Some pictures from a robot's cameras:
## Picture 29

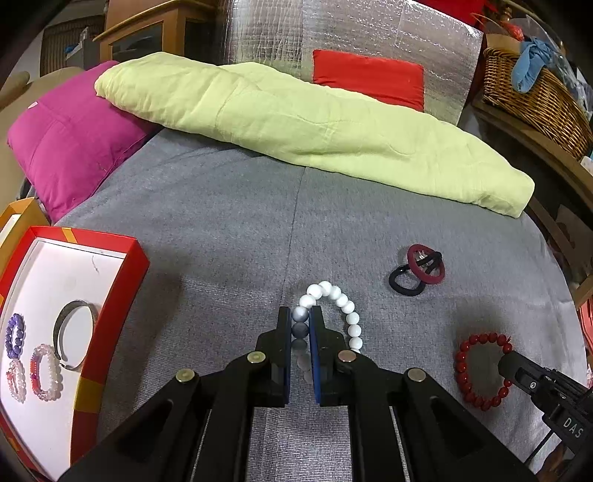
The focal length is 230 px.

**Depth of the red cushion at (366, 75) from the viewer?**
56.9cm

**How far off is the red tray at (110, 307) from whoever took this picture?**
11.6cm

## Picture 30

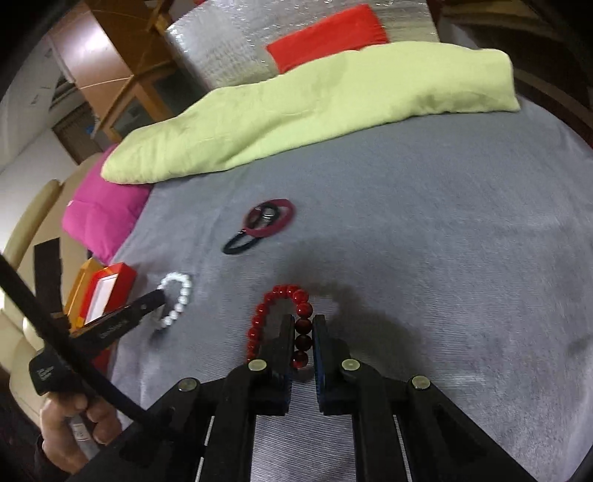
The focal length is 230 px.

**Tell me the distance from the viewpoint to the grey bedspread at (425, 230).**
14.5cm

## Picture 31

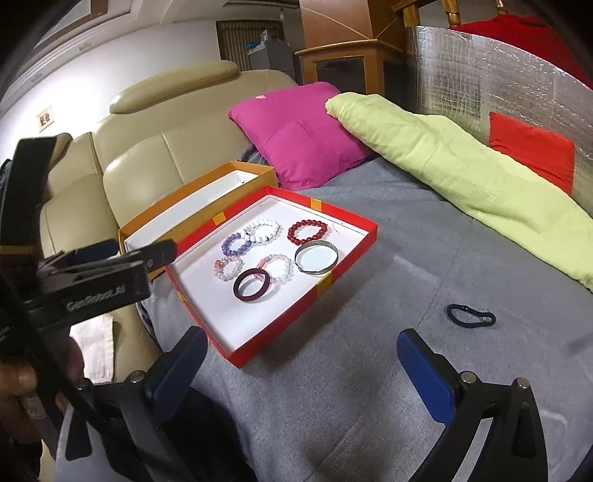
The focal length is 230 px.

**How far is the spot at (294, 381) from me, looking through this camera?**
20.4cm

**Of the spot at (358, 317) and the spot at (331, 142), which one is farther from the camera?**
The spot at (331, 142)

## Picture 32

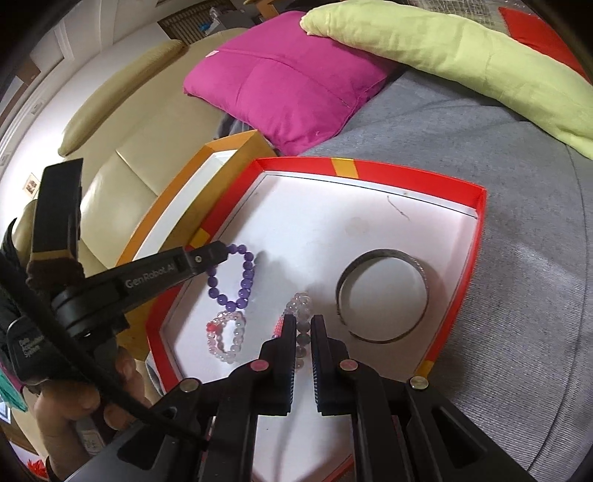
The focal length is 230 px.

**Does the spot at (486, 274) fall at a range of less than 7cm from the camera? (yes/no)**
No

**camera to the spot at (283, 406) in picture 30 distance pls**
6.1cm

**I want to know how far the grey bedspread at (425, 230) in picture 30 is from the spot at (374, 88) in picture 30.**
23.7cm

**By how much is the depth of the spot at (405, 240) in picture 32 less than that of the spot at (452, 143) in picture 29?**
16.4cm

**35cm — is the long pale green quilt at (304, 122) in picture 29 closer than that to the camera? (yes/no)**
Yes

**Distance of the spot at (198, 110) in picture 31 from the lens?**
57.9cm

